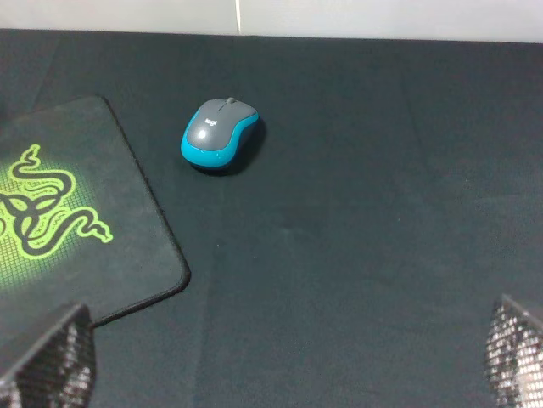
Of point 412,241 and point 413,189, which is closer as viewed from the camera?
point 412,241

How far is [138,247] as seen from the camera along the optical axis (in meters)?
0.446

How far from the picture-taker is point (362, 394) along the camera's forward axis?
361mm

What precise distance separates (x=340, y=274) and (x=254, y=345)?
93 mm

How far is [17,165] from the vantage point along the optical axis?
513mm

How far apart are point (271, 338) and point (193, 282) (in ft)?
0.270

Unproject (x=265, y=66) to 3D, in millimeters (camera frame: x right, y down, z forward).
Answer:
(-4, -169, 618)

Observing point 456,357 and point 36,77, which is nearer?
point 456,357

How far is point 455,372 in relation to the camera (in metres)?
0.369

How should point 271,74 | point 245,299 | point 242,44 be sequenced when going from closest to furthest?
point 245,299
point 271,74
point 242,44

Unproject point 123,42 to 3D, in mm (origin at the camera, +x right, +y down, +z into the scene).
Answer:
(-187, -209, 658)

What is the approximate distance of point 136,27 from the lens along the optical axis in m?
0.664

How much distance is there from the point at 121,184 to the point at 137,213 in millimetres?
43

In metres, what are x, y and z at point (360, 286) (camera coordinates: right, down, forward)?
(0.074, 0.065, 0.418)

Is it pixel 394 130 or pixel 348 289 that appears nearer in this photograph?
pixel 348 289

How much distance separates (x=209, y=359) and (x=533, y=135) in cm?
39.4

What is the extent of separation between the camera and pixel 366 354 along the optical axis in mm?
380

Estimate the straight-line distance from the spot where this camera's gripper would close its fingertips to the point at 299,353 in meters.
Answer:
0.274

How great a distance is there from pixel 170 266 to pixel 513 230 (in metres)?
0.299

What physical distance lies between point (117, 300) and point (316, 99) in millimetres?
308

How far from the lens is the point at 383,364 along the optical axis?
375 millimetres

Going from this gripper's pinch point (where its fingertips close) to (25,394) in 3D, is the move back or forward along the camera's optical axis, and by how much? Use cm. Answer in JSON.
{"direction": "back", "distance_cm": 2.4}

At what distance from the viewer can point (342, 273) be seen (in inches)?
16.77

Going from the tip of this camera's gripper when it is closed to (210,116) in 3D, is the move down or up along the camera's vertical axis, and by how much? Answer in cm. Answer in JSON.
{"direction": "up", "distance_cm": 11.7}

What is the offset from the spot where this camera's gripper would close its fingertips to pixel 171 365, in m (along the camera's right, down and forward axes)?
(-0.077, 0.086, 0.259)

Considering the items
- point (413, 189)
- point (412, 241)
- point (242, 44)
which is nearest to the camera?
point (412, 241)

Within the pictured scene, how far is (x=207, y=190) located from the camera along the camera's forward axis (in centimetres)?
49.0
